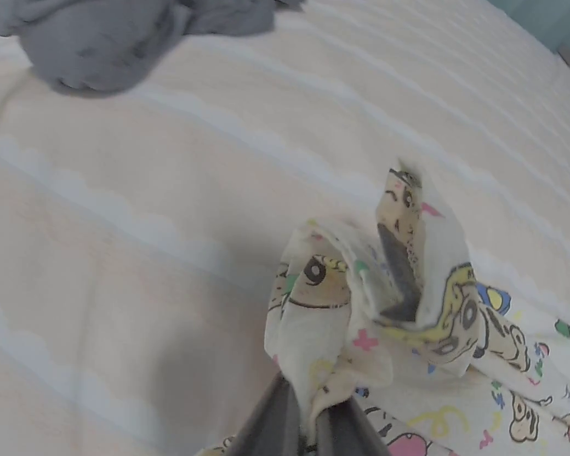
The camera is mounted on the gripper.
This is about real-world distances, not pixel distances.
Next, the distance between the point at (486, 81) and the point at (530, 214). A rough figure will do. Estimated: 22 cm.
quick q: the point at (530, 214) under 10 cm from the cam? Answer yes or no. No
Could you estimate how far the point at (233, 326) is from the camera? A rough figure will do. 12 cm or so.
